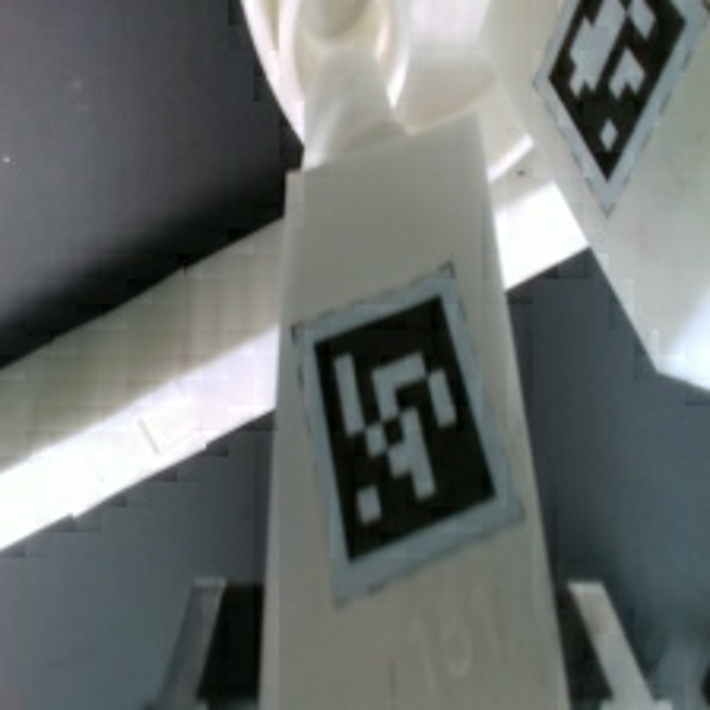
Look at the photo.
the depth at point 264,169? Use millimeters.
168
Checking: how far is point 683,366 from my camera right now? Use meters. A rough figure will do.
0.09
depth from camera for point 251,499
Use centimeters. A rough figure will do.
24
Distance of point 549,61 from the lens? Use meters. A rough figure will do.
0.11
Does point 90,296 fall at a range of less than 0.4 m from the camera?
Yes
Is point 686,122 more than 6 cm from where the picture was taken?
Yes
